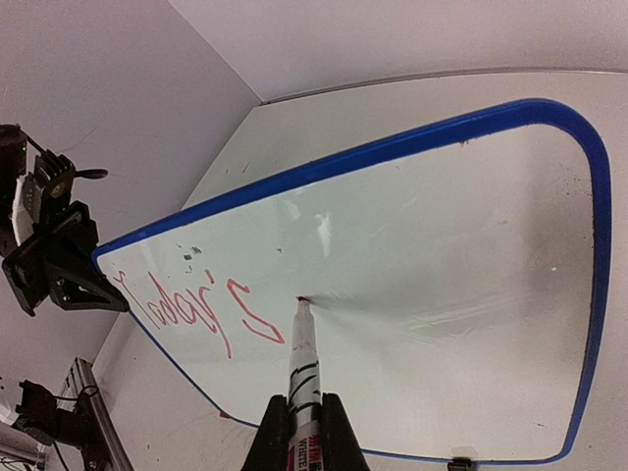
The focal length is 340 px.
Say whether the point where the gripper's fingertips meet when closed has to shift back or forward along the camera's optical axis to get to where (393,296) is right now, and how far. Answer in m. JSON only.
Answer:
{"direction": "forward", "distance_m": 0.022}

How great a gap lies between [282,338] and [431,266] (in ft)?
0.295

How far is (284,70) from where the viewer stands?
0.654m

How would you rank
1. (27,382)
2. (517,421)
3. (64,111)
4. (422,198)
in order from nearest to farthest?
(422,198), (517,421), (27,382), (64,111)

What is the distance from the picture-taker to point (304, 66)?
0.610 metres

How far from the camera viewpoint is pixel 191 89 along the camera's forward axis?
676mm

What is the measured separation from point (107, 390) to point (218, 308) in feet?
1.722

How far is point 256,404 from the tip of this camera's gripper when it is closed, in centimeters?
16.8

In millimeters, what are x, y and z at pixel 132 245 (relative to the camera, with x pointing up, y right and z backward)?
(-5, -102, -181)

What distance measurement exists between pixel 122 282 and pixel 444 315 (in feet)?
0.702

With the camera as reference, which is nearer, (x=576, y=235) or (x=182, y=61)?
(x=576, y=235)

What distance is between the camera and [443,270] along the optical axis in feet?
0.329

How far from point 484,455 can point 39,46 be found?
32.90 inches

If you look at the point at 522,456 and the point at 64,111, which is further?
the point at 64,111

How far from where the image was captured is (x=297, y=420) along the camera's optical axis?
0.082 meters

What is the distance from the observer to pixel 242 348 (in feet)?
0.619

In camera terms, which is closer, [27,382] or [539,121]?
[539,121]

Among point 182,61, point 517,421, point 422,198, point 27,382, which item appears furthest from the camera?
point 182,61

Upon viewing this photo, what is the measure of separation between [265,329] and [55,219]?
0.197 metres

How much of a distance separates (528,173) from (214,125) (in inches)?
29.70

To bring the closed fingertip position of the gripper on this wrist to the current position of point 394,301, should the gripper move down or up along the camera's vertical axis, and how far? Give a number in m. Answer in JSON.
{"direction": "up", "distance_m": 0.028}

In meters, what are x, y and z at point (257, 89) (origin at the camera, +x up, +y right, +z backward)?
(0.356, -0.120, -0.765)

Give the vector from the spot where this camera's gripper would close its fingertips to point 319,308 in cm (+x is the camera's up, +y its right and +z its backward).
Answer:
(2.2, 0.3, -4.3)

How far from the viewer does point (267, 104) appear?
0.730 m

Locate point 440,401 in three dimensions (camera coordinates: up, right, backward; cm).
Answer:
(-8.0, 6.4, -14.1)

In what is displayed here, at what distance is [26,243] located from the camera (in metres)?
0.212

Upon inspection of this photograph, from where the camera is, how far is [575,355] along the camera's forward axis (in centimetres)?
9.3
